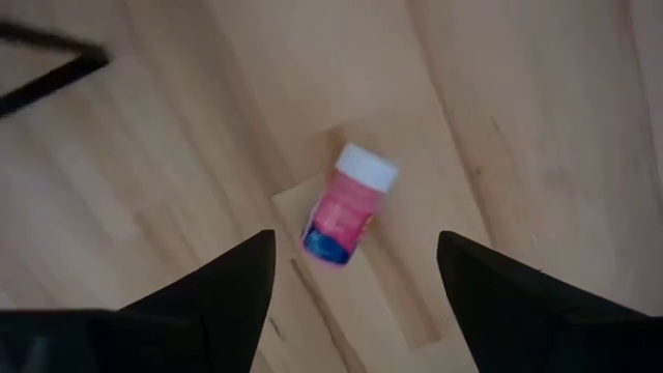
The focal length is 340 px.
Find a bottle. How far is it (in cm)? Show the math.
Position in the image: (346, 206)
Edge pixels: (318, 258), (374, 154)
Size in the image = √((374 - 318)² + (258 - 154)²) = 118 px
Real size ≈ 7.5 cm
Distance = focal length × real size / size in the image = 340 × 7.5 / 118 = 21.6 cm
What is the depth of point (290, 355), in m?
0.279
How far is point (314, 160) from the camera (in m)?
0.237
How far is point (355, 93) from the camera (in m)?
0.227
